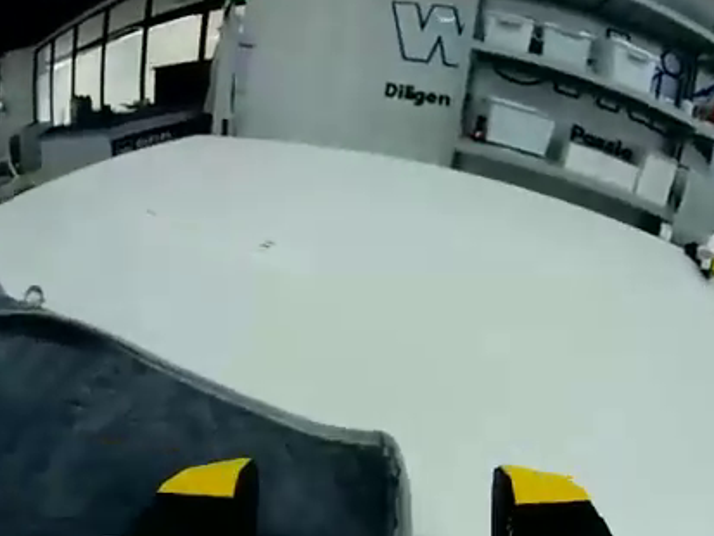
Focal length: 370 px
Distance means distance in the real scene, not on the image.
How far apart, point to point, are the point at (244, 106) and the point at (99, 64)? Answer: 335.9 cm or so.
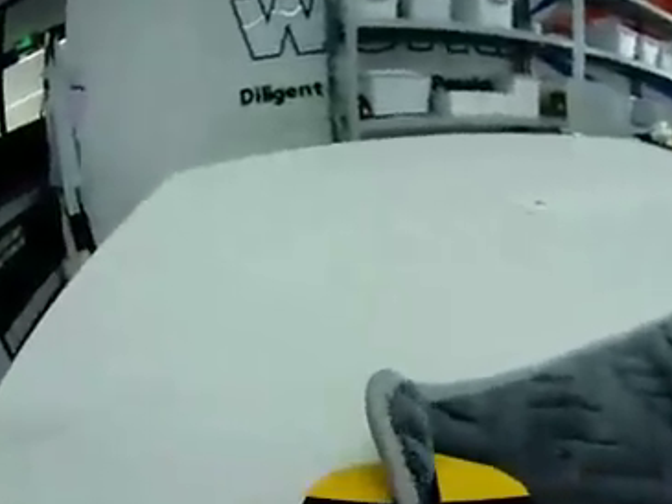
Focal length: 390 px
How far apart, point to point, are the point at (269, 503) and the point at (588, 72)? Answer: 378.3 cm or so.
